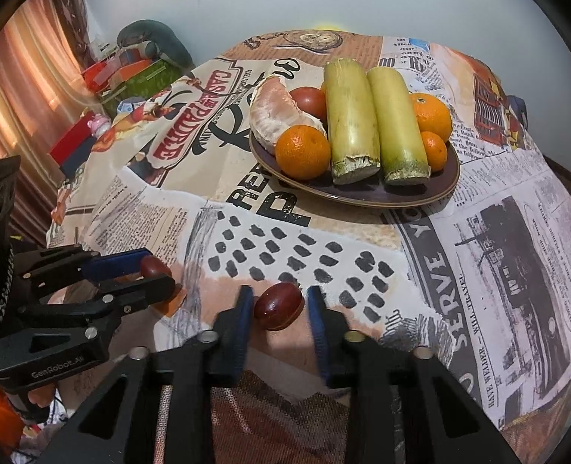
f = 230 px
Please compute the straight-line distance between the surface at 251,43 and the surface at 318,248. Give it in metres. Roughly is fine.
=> 0.50 meters.
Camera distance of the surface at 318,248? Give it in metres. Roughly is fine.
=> 0.14 meters.
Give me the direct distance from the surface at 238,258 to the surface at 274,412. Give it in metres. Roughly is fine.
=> 0.10 meters.
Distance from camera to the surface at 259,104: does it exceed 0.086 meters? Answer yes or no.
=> Yes.
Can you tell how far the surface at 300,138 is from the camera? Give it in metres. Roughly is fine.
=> 0.14 meters.
